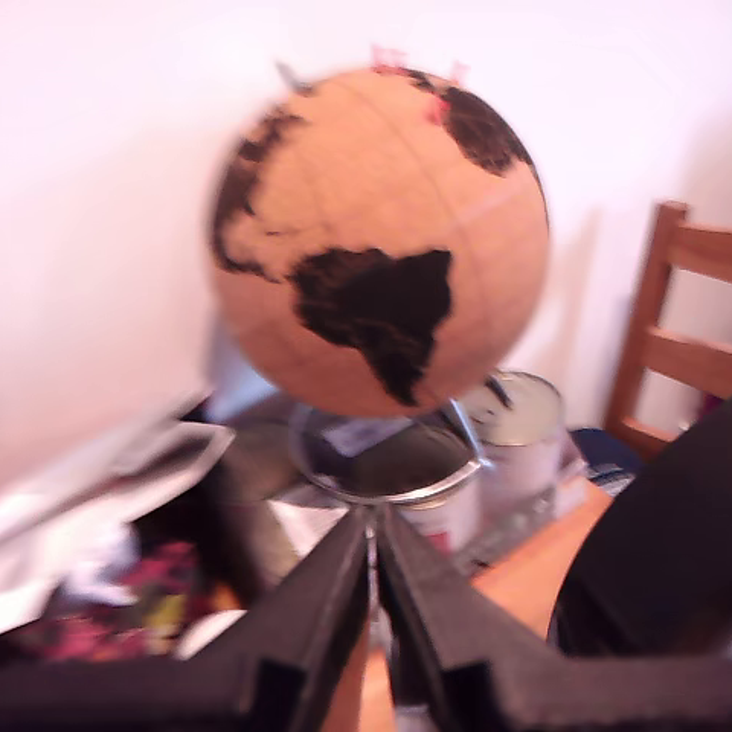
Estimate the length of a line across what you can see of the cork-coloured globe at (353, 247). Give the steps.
Actual size ≈ 19.7 cm
Endpoints: (213, 278), (545, 206)
Size in the image = √((545 - 213)² + (278 - 206)²) = 340 px
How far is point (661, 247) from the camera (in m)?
0.758
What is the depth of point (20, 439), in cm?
54.2
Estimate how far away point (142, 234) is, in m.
0.511
